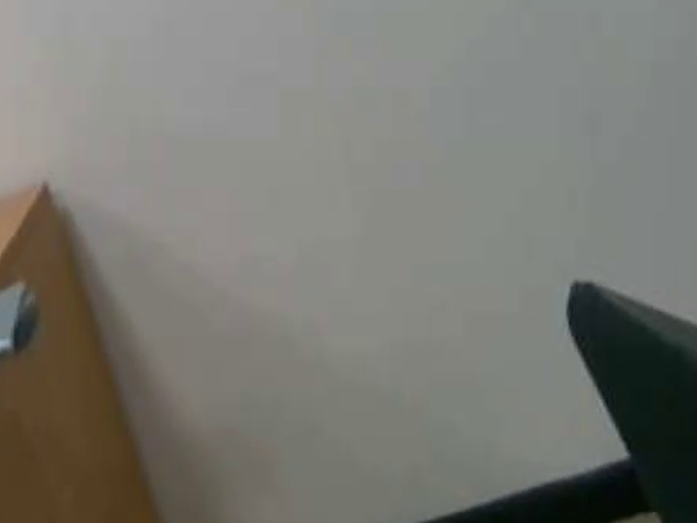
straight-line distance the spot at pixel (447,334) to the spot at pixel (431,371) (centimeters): 3
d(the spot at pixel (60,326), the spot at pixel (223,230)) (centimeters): 17
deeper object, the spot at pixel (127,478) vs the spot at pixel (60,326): spot at pixel (127,478)
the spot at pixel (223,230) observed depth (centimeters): 72
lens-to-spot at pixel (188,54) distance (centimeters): 66
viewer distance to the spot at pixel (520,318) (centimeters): 78
